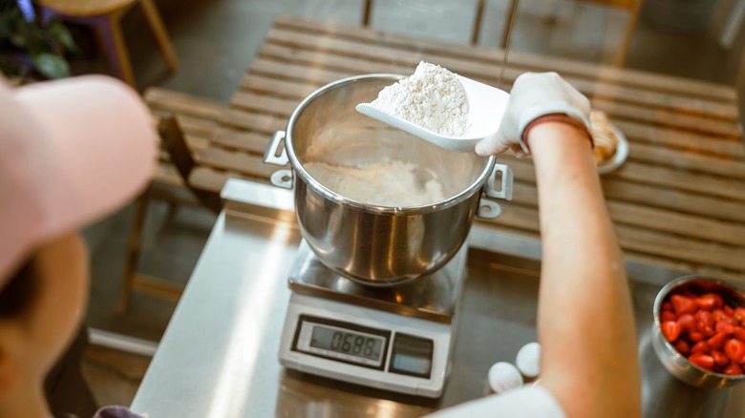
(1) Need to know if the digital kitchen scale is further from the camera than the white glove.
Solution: yes
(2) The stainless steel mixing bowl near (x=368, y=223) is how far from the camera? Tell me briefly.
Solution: Somewhere near 1070 mm.
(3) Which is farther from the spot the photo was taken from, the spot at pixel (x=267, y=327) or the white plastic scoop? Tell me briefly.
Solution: Farther: the spot at pixel (x=267, y=327)
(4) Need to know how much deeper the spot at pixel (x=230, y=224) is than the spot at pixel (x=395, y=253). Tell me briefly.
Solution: Close to 290 mm.
